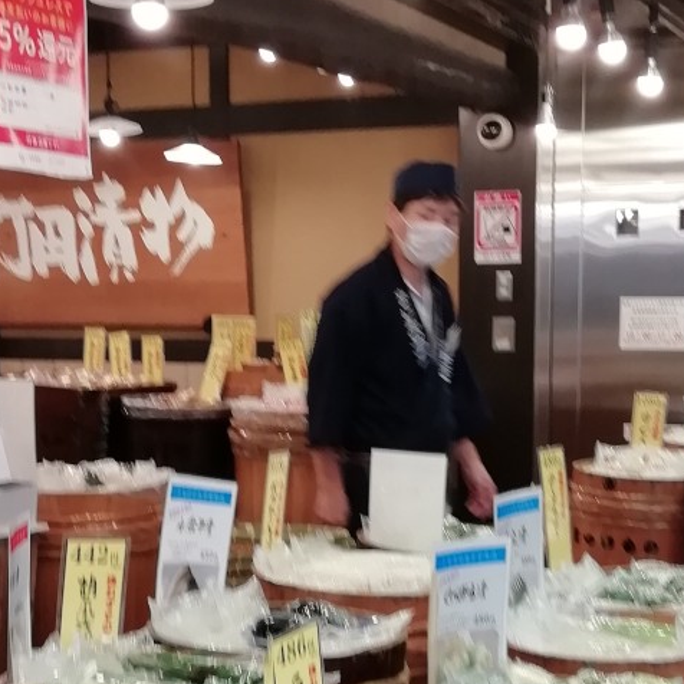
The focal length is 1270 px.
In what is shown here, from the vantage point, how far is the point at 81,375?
8497 mm

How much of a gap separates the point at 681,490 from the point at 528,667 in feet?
6.72

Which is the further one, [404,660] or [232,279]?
[232,279]

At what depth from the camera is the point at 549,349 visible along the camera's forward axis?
27.0ft

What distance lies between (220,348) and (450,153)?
114 inches

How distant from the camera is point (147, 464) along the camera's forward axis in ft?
15.3

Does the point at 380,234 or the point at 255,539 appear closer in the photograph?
the point at 255,539

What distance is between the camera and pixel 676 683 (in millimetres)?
2232

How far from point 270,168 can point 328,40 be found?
413 centimetres

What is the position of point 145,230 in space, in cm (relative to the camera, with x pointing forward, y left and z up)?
(1076, 160, 89)

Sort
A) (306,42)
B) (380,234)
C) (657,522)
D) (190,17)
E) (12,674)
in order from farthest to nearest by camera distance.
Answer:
(380,234) > (306,42) > (190,17) > (657,522) > (12,674)

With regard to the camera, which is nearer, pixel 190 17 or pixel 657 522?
pixel 657 522

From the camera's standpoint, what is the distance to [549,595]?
2.89 metres

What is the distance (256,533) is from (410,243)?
6.18 feet

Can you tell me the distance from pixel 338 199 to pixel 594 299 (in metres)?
2.72

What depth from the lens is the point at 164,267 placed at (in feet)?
34.9

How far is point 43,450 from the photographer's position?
7758mm

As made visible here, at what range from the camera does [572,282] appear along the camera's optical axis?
8.16 m

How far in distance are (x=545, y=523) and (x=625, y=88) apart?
207 inches

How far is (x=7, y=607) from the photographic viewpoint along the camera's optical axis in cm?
327

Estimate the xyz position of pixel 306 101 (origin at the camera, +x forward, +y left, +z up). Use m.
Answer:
(10.09, 0.26, 1.82)

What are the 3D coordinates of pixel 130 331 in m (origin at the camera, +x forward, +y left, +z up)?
(11.05, 1.79, 0.07)

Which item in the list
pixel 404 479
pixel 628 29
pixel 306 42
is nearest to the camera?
pixel 404 479
